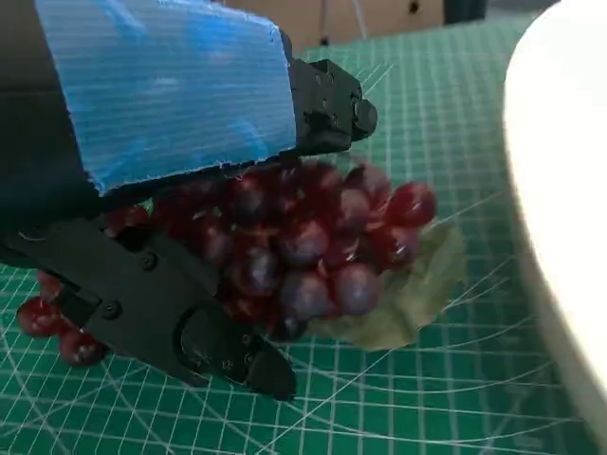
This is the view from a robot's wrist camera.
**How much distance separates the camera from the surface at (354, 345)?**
About 5.4 inches.

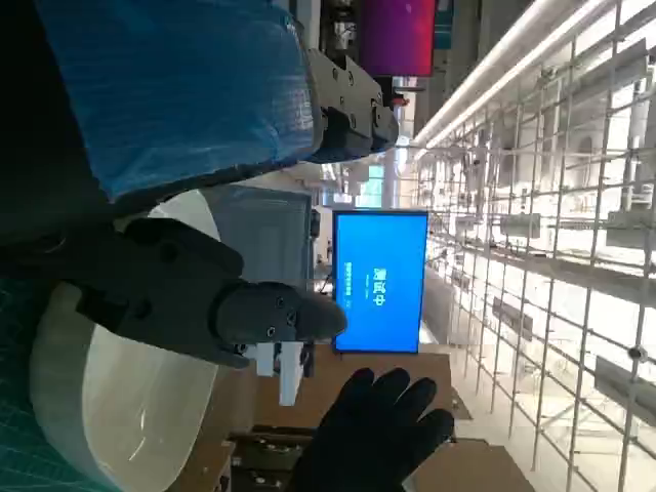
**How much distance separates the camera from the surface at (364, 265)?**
About 47.9 inches.

